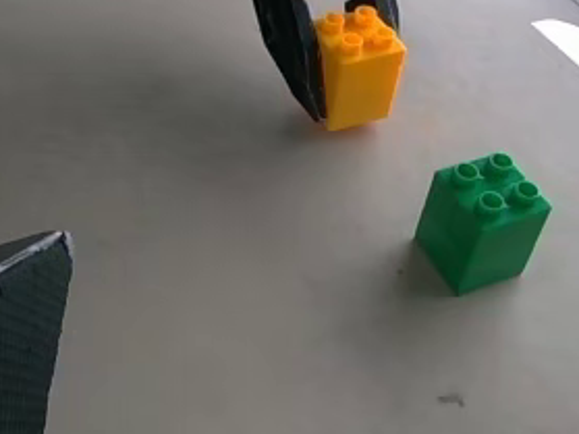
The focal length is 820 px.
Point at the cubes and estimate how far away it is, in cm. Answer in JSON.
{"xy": [480, 223], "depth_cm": 27.5}
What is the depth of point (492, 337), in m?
0.29
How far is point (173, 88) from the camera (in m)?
0.36
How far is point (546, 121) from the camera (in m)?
0.38
